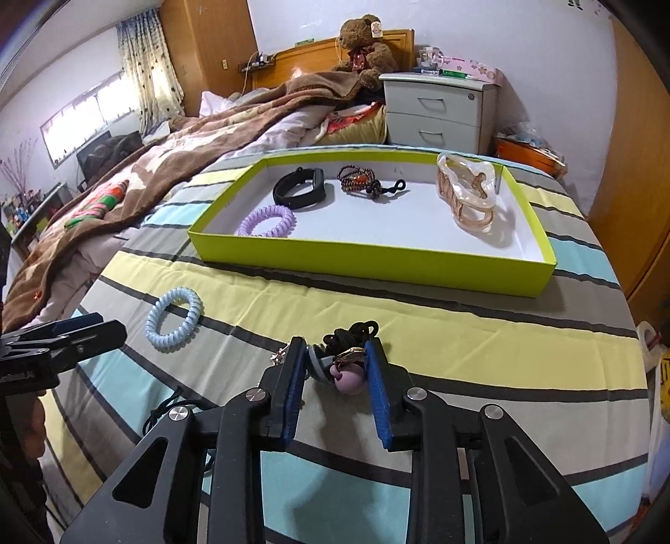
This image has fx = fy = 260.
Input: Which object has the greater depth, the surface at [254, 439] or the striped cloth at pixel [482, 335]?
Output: the striped cloth at pixel [482, 335]
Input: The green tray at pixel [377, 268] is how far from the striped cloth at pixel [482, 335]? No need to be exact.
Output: 8 cm
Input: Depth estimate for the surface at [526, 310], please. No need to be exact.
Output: 13 cm
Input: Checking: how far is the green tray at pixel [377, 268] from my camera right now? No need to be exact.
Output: 16 cm
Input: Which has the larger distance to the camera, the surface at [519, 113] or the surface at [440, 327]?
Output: the surface at [519, 113]
